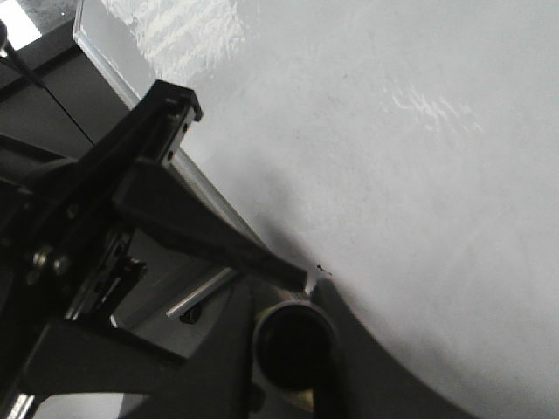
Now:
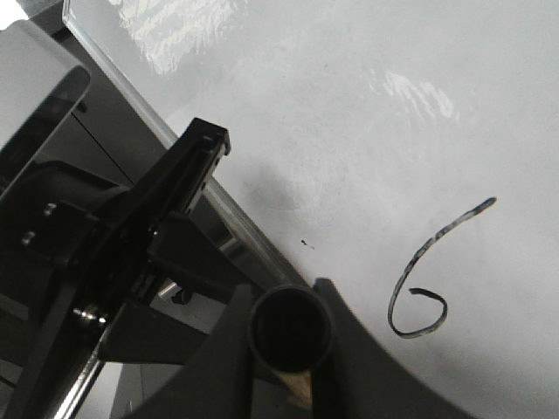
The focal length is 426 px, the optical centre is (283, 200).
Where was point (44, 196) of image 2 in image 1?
moved
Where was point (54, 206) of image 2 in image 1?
moved
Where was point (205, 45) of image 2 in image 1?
[216, 58]
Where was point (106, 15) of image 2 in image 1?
[118, 33]
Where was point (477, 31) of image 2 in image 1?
[521, 34]
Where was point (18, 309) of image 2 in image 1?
moved
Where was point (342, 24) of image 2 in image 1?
[364, 31]
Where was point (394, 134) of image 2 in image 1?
[424, 150]
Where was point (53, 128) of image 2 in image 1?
moved
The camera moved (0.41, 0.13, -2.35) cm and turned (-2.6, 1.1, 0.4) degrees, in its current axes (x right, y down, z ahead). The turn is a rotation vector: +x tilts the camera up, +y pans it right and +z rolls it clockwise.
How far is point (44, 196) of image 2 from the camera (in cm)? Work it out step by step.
Same point in image 1: it moved, so can't triangulate
Depth ≈ 16.4 cm
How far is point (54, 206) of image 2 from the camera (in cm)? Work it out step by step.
Same point in image 1: it moved, so can't triangulate
Depth ≈ 16.2 cm
